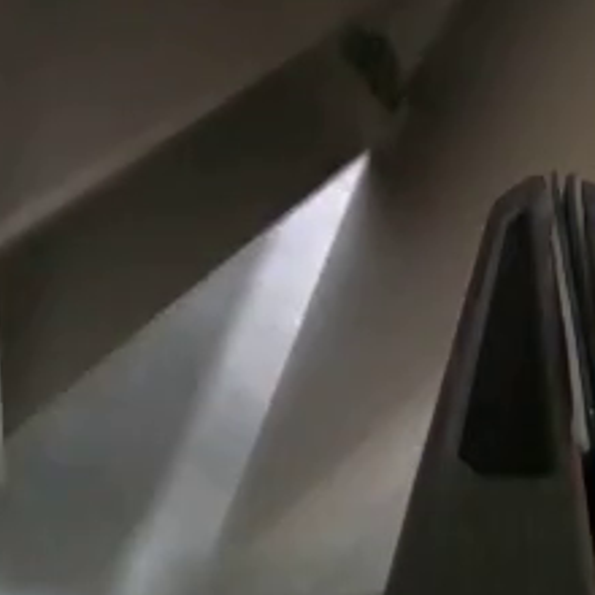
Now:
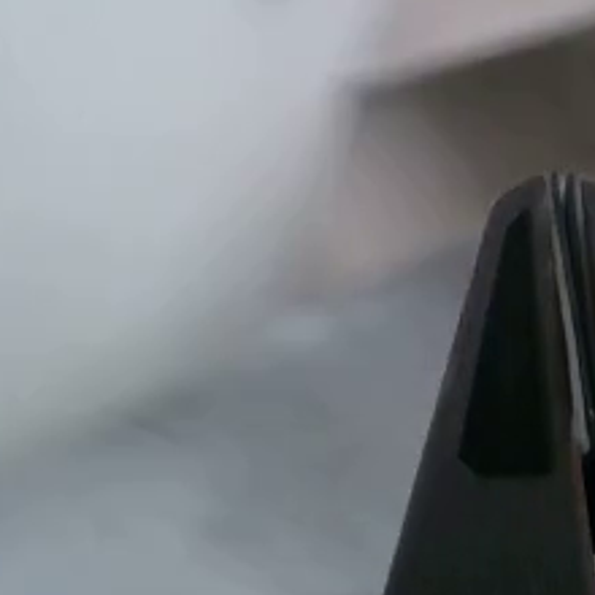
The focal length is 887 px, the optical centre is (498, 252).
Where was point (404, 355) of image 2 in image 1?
[160, 389]
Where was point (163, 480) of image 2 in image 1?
out of view
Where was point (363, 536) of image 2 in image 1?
out of view
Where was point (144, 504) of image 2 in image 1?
out of view
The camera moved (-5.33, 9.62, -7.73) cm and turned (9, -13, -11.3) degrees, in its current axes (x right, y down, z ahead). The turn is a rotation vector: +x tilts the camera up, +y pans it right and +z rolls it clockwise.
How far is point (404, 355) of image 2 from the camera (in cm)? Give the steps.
Match in image 1: (160, 389)
Lens distortion: small
With the camera's turn undone = (160, 389) rotated by (-9, 13, 11.3) degrees = (335, 474)
Parallax in y = 474 - 355 = 119 px
Pixels from centre = 474 - 252 = 222 px
Depth = (focal length * move down - pixels from centre * move ahead) / parallax = (887 * 9.62 - 222 * (-7.73)) / 119 = (8532.94 - (-1716.06)) / 119 = 10249 / 119 = 86.1 cm
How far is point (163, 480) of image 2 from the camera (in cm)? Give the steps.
Match in image 1: out of view, so can't triangulate
Depth by eye: about 71.5 cm
